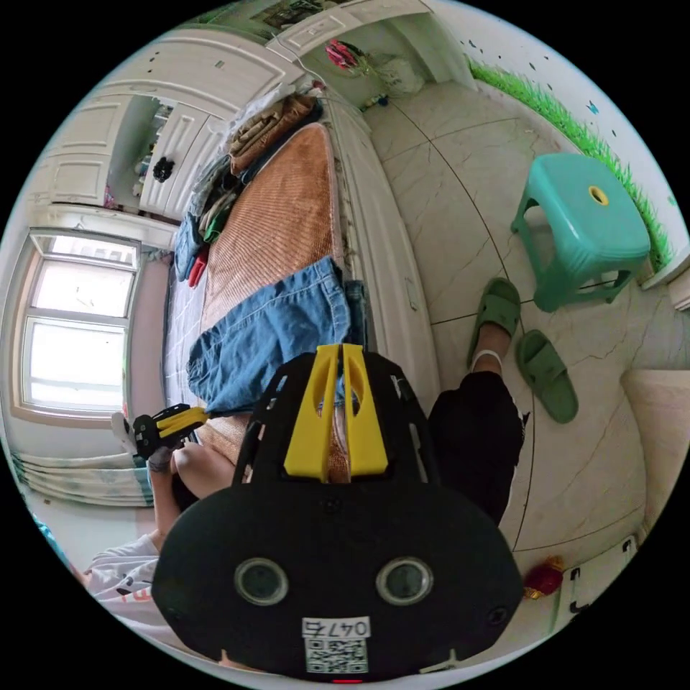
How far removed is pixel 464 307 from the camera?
623mm

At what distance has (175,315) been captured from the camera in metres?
1.29

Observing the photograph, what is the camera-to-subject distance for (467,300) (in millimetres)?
617

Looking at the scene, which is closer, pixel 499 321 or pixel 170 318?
pixel 499 321

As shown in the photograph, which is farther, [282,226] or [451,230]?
[451,230]

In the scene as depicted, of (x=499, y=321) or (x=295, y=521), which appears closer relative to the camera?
(x=295, y=521)

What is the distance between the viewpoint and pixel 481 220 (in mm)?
569

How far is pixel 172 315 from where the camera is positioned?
4.539 feet

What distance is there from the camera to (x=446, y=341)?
25.91 inches

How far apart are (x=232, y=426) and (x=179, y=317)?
124.9 centimetres

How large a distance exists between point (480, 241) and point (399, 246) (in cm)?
33.5

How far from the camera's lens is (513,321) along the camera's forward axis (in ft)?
1.58

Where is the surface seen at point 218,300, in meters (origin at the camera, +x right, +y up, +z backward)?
(-0.415, 0.163, -0.561)

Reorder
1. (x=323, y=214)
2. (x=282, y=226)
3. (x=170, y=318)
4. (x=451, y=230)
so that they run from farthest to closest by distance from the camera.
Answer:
(x=170, y=318) > (x=451, y=230) > (x=282, y=226) > (x=323, y=214)

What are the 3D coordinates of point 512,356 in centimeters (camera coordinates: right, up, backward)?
(52.8, -2.0, -52.0)

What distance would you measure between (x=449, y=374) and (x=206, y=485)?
798 millimetres

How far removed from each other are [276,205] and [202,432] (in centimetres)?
75.1

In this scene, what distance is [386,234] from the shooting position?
18.32 inches

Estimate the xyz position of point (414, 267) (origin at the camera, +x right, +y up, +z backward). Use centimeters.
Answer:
(23.5, 29.5, -65.4)

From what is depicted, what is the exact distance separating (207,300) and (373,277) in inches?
27.26

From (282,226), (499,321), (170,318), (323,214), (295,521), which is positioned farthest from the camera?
(170,318)

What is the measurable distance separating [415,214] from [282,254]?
0.70 metres

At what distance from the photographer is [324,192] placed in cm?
29.8
